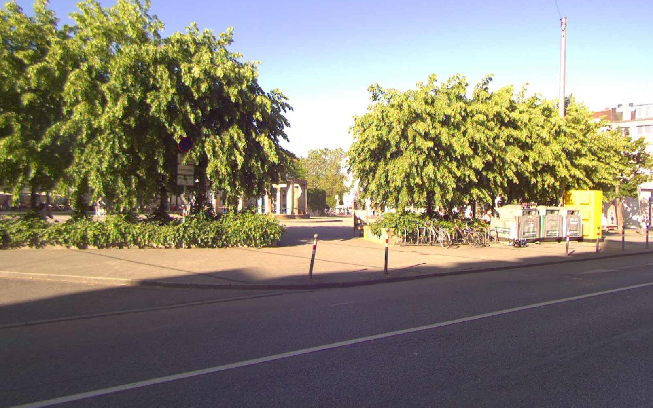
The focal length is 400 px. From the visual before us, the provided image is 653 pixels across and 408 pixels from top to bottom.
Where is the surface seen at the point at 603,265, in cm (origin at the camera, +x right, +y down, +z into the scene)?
(764, 163, 1090)

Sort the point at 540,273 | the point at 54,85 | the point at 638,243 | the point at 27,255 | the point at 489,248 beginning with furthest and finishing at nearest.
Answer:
the point at 638,243
the point at 489,248
the point at 54,85
the point at 27,255
the point at 540,273

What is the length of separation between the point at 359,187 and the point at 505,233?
6770 millimetres

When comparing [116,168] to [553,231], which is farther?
[553,231]

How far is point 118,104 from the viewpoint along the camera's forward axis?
12.3 metres

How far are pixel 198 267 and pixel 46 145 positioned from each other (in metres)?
8.99

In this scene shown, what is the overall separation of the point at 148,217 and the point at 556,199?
62.1ft

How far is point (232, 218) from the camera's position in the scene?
14.3 meters

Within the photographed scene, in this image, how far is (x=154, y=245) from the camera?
43.9 ft

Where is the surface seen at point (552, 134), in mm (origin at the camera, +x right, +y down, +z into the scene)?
(11103, -3264, 19401)

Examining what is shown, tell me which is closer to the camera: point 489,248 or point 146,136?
point 146,136

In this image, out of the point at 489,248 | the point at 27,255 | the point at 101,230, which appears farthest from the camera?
the point at 489,248

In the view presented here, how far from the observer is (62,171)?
12028 millimetres

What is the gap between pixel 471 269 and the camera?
33.8 ft

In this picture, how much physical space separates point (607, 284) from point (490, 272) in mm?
2425

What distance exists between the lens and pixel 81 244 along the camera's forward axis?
1290cm

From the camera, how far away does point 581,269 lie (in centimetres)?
1007

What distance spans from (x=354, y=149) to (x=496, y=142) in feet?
20.2

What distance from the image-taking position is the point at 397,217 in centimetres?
1613

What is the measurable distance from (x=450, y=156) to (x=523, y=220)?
414cm

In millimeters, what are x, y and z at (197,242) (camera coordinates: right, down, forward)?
(-4447, 1261, 13766)

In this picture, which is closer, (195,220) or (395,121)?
(195,220)

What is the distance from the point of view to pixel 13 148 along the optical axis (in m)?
11.0
